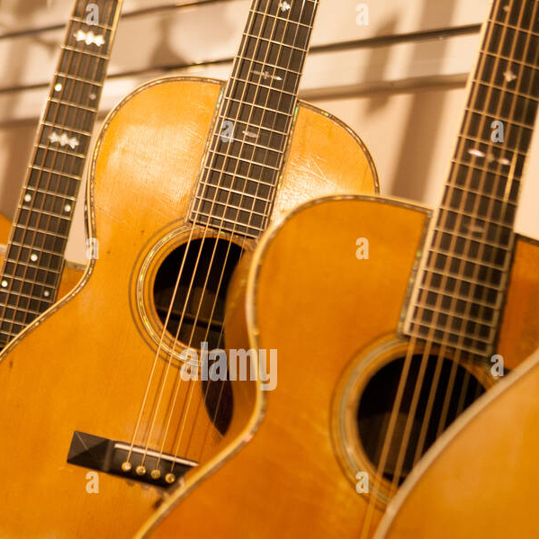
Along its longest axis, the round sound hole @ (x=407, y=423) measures 9.6 centimeters.
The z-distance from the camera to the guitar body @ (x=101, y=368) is 120.8 centimeters.
